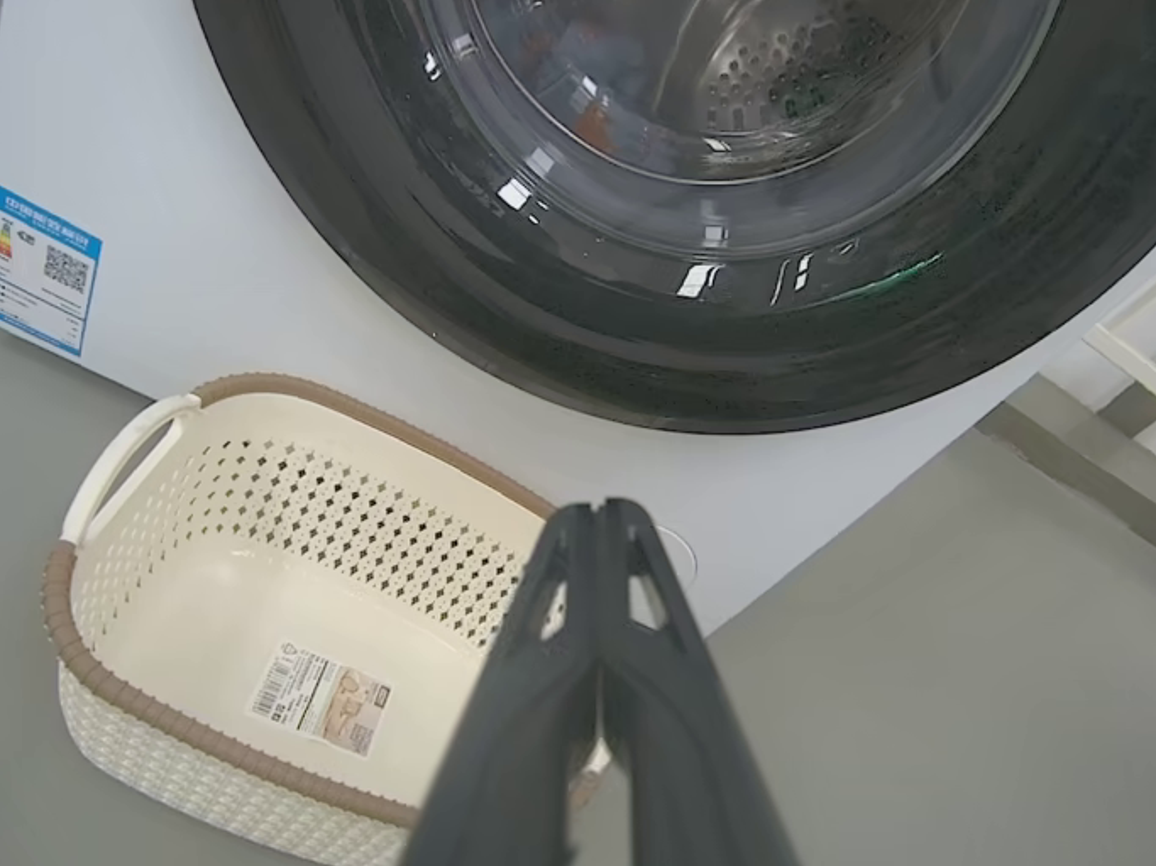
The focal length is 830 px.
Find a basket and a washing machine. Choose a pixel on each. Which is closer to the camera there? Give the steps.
Basket: at (280, 582), depth: about 53.6 cm
Washing machine: at (627, 122), depth: about 43.2 cm
Comparison: 43.2 < 53.6
Closer: washing machine
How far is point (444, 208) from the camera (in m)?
0.41
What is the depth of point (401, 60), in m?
0.39
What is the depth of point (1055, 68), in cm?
35.1
